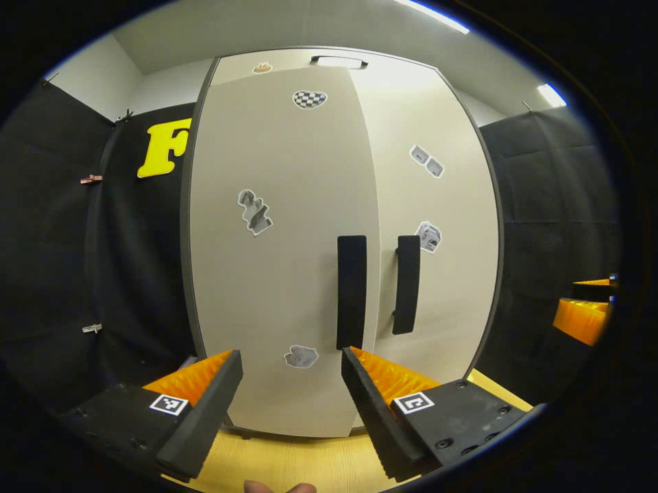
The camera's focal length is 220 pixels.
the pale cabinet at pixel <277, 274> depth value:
0.257 metres
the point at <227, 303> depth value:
0.253 metres
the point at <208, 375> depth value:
0.091 metres
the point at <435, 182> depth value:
0.274 metres
